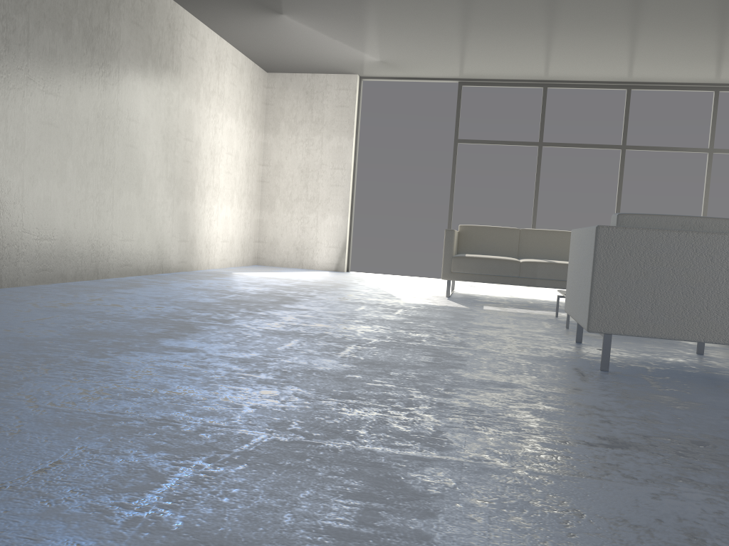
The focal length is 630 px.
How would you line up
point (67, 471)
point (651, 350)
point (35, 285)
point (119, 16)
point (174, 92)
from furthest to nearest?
point (174, 92)
point (119, 16)
point (35, 285)
point (651, 350)
point (67, 471)

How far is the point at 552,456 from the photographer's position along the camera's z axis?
1486 mm

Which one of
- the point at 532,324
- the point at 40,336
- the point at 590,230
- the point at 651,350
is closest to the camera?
the point at 40,336

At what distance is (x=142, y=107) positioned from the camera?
5.38 metres

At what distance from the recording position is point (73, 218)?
460cm

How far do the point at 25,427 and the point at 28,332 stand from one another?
4.26 feet

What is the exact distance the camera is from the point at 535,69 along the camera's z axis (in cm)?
717

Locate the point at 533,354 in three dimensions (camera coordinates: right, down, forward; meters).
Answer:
(0.77, 0.37, 2.87)

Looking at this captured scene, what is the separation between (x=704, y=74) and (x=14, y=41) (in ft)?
21.8

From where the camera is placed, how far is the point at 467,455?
1451mm

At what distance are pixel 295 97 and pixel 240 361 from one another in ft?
20.9

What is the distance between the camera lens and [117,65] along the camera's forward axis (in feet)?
16.3

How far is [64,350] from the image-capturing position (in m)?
2.28

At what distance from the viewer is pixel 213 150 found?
678 cm

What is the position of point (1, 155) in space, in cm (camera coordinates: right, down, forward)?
(-223, -73, 389)

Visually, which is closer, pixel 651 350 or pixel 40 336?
pixel 40 336

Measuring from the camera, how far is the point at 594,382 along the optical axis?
7.69 ft

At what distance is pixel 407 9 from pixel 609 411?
15.0 ft

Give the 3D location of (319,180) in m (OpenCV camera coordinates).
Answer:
(-0.58, -1.19, 8.09)

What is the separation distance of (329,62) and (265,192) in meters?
1.84

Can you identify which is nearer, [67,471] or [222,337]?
[67,471]

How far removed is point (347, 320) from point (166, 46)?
3538mm

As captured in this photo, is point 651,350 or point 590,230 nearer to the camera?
point 590,230
